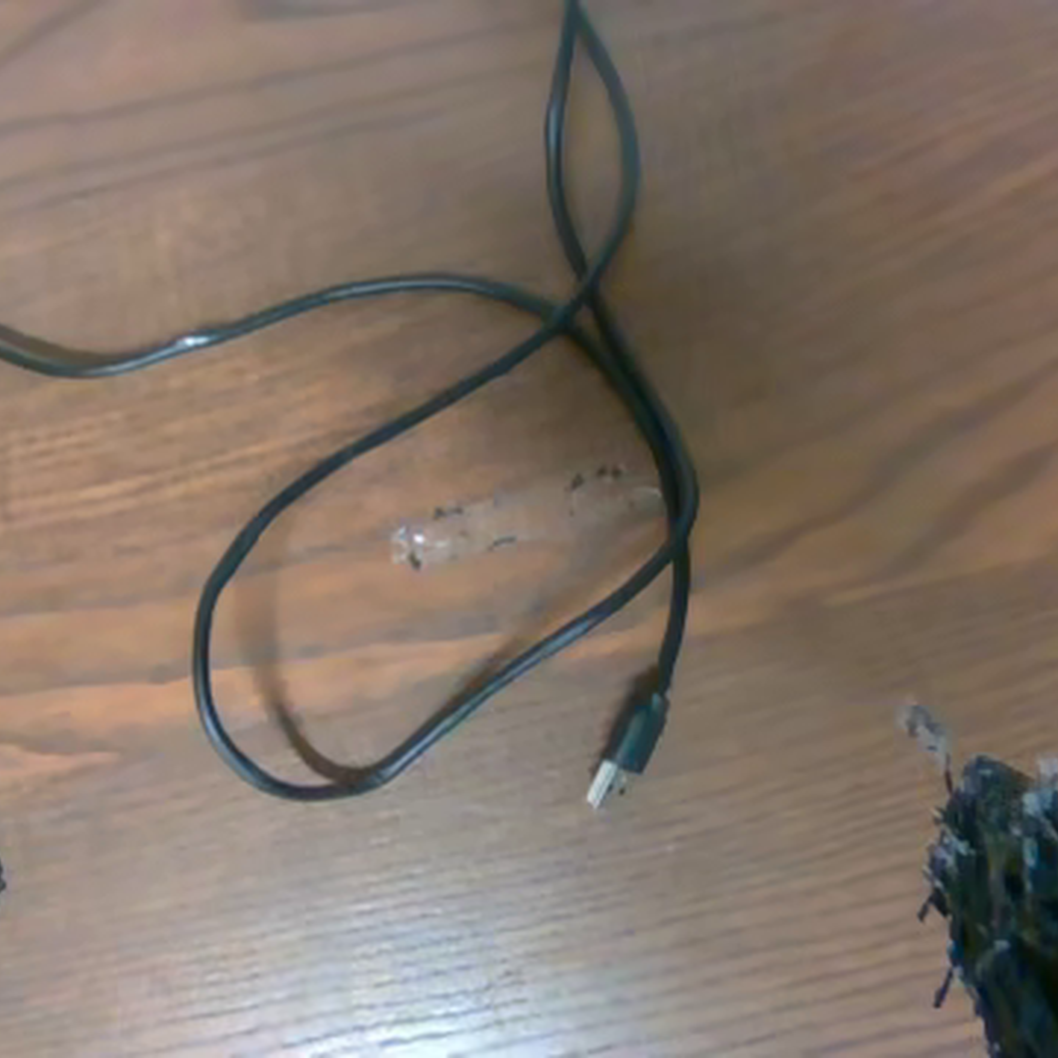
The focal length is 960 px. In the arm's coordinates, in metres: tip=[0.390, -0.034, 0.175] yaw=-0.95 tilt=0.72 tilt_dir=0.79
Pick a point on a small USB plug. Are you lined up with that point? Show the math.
Small USB plug: pixel (645, 715)
Going straight down, the gripper lands at: (537, 826)
Gap right in the image ≈ 0.030 m
Gap up in the image ≈ 0.030 m
Image right, in the arm's axes = (cos(yaw), sin(yaw)) = (cos(-0.95), sin(-0.95)) = (0.582, -0.813)
Image up, in the arm's axes = (-sin(yaw), cos(yaw)) = (0.813, 0.582)
Move = gap right × image right + gap up × image up = 0.030 × (0.582, -0.813) + 0.030 × (0.813, 0.582) = (0.042, -0.007) m
Target = tip + move = (0.390, -0.034) + (0.042, -0.007) = (0.432, -0.041) m
Length of the move = √(0.042² + (-0.007)²) = 0.043 m
Lined up (within 0.02 m)? 0.043 ≥ 0.02, so no
